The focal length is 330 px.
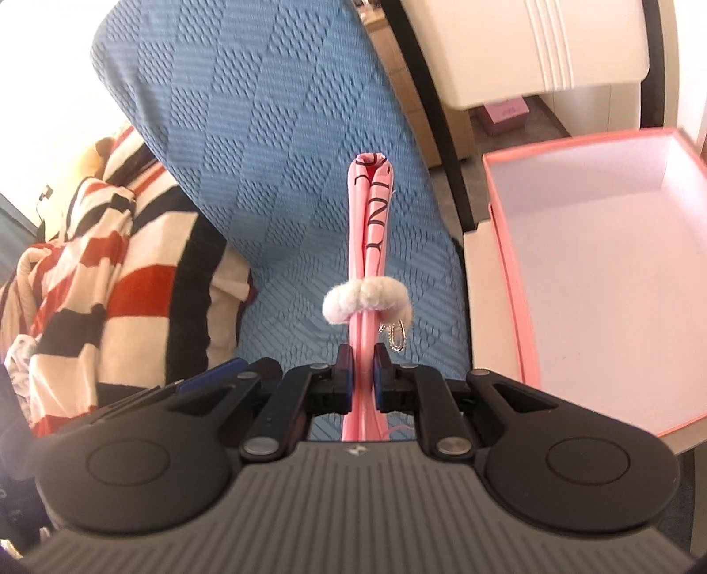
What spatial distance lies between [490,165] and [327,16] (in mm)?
240

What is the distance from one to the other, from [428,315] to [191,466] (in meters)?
0.374

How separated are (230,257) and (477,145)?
894mm

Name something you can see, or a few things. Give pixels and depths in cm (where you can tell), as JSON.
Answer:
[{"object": "small metal ring", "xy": [392, 337]}, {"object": "fluffy white band", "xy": [366, 300]}, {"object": "folded bag", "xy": [370, 247], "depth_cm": 13.4}, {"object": "open pink box", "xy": [521, 327]}]

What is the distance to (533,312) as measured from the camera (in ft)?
1.031

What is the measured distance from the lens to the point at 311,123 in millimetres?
367

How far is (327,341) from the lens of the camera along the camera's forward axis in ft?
1.449

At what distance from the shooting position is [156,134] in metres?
0.367

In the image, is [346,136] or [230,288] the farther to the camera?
[230,288]

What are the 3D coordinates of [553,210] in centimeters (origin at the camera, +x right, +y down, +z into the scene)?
(24.9, -8.8, 35.7)

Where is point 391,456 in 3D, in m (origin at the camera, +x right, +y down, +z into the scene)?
(0.006, 0.033, 0.055)

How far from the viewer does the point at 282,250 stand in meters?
0.550

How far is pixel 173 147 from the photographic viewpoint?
1.272 ft

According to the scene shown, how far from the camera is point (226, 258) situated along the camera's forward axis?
21.77 inches

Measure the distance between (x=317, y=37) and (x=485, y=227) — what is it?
331 mm

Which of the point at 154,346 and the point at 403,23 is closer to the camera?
the point at 403,23

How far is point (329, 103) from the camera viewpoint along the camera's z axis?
34.3cm
